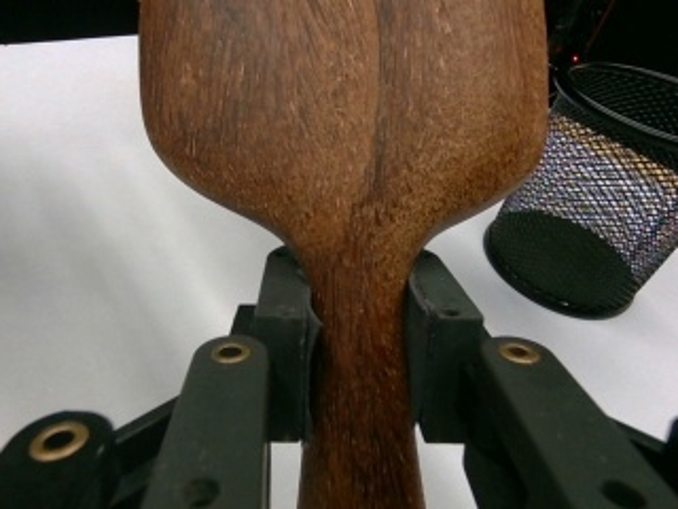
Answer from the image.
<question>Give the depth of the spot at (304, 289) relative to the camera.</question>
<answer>The spot at (304, 289) sits about 82 mm away.</answer>
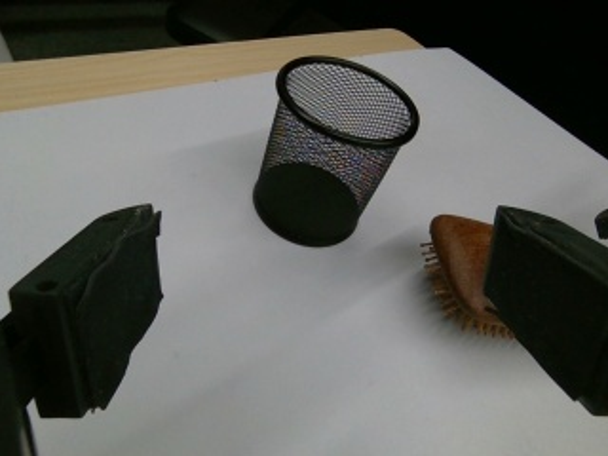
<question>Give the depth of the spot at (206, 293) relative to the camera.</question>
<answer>The spot at (206, 293) sits about 250 mm away.</answer>
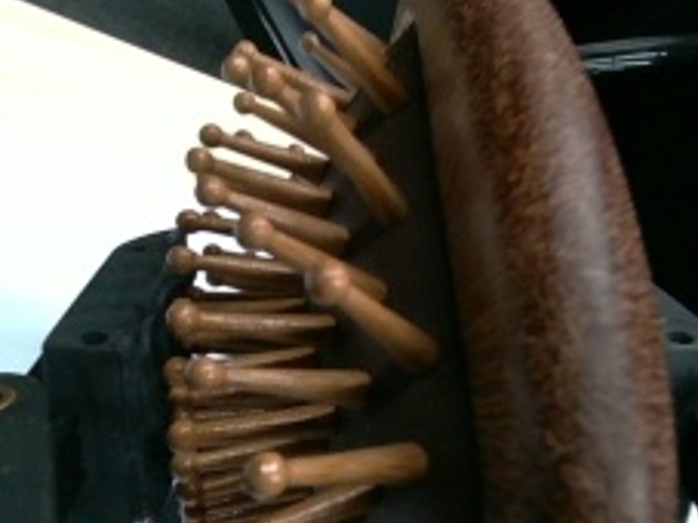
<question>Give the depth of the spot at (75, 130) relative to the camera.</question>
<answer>The spot at (75, 130) sits about 305 mm away.</answer>
